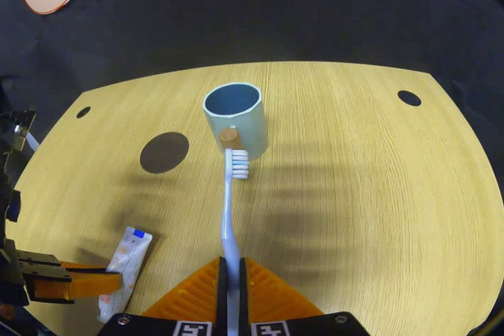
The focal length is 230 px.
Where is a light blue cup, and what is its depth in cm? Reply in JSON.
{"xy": [232, 103], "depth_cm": 31.8}
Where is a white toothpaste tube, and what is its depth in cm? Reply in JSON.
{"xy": [125, 263], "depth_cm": 22.6}
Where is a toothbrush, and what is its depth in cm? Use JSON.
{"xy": [235, 156], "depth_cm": 17.3}
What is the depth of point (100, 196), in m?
0.332
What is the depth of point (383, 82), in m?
0.378
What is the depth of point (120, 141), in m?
0.413
